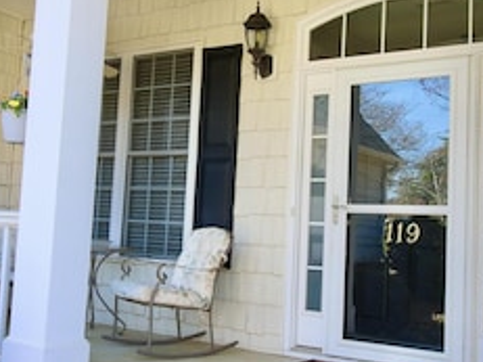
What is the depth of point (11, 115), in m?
4.176
